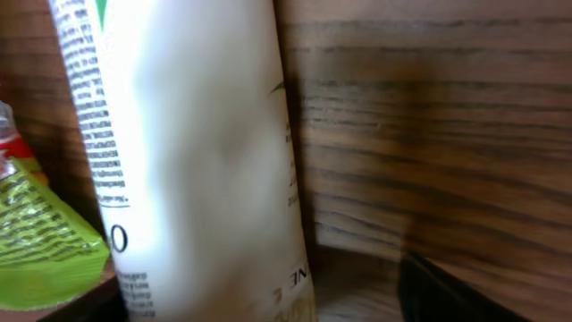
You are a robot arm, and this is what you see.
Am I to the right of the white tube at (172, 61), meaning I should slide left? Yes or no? yes
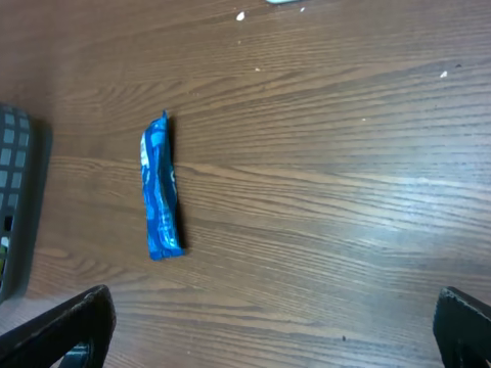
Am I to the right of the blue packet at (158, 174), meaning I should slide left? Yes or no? yes
